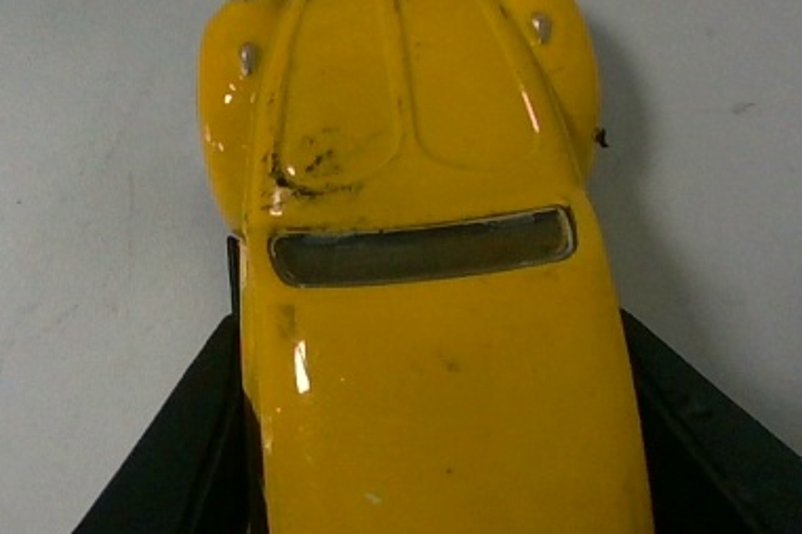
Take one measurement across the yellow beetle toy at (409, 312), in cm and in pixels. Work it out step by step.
Physical size ~ 3.6 cm
Opposite edges: (243, 328), (614, 293)
Apparent size = sqrt((614 - 243)**2 + (328 - 293)**2) = 373 px
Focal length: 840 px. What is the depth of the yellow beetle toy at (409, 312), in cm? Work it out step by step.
Depth = focal length * physical size / apparent size = 840 * 3.6 / 373 = 8.1 cm
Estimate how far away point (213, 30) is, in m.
0.098
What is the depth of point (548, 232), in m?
0.085
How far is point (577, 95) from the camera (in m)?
0.095
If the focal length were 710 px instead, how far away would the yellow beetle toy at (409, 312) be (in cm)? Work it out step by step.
Depth = focal length * physical size / apparent size = 710 * 3.6 / 373 = 6.9 cm
